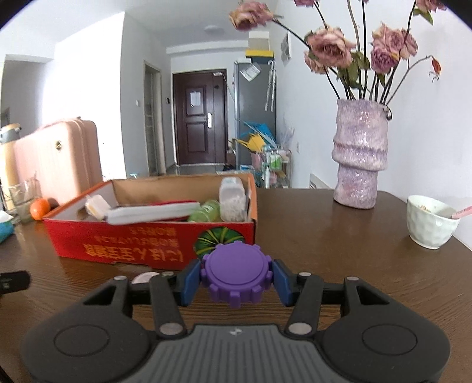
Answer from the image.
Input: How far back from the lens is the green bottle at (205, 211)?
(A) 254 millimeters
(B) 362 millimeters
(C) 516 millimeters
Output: (B) 362 millimeters
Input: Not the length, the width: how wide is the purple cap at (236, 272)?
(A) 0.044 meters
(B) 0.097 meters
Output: (A) 0.044 meters
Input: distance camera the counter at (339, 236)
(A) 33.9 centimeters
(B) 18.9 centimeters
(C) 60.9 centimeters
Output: (A) 33.9 centimeters
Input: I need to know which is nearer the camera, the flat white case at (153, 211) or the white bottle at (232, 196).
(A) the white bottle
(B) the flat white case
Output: (B) the flat white case
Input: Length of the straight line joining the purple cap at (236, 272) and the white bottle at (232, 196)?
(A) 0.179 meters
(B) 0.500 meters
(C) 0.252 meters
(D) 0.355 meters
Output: (C) 0.252 meters
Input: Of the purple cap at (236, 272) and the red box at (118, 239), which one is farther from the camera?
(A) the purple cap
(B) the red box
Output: (B) the red box
